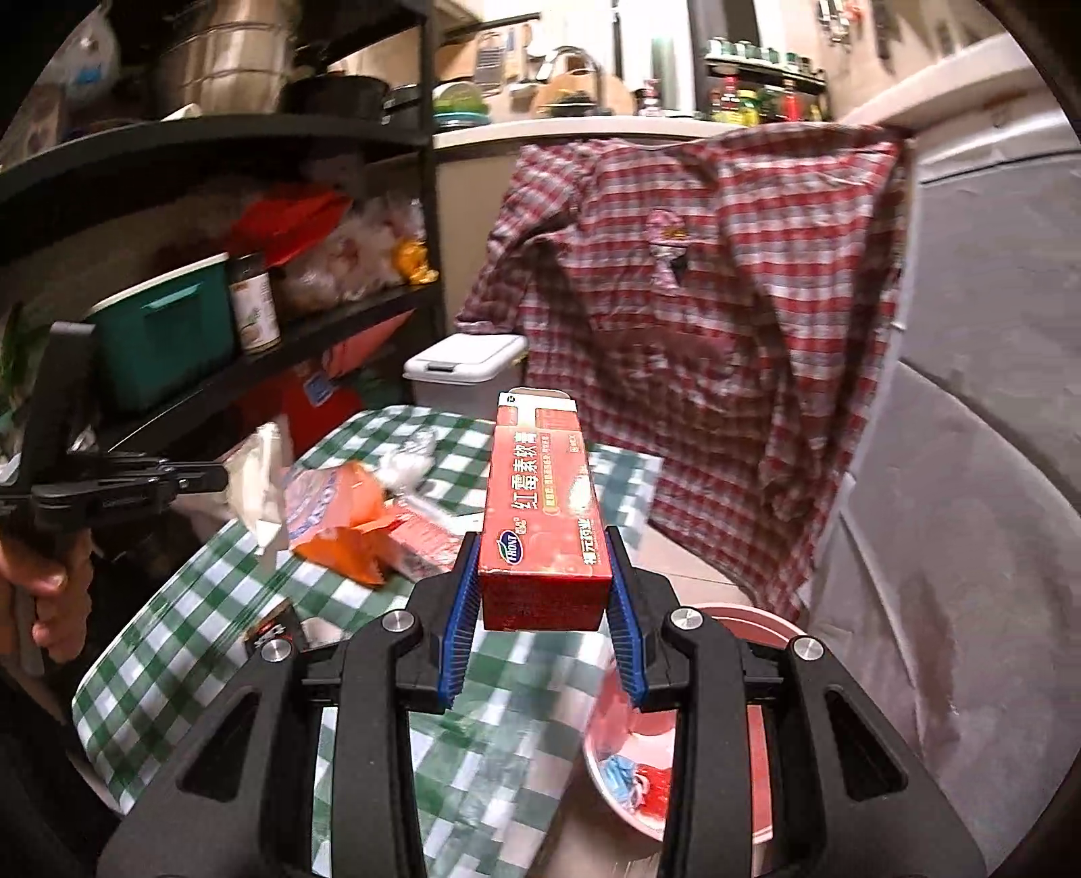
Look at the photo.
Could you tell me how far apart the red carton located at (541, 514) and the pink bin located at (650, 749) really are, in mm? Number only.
550
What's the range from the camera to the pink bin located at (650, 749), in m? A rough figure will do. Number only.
0.45
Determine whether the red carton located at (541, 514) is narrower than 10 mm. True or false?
False.
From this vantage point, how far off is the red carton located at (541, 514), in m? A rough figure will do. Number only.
0.12
